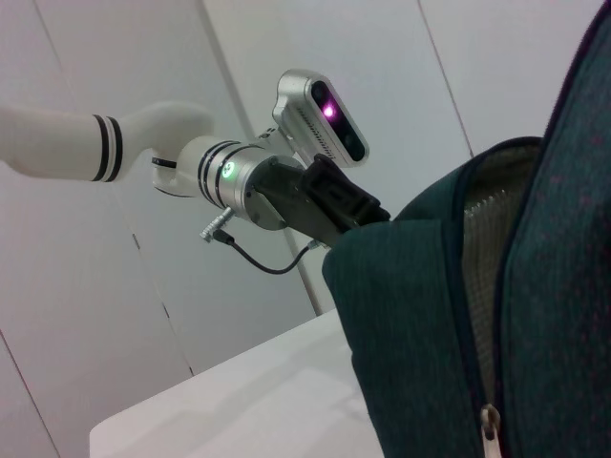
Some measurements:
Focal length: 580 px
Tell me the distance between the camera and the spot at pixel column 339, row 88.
0.99 m
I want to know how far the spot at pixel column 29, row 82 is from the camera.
1.36 m
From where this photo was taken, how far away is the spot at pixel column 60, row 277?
1.40 m
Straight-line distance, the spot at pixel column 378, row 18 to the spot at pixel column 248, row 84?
0.60 m
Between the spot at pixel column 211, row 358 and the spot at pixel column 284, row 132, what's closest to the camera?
The spot at pixel column 284, row 132
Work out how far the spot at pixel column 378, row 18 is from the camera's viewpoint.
0.83 m
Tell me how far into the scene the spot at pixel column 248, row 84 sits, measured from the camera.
1.38 m
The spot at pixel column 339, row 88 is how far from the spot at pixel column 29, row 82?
0.80 m
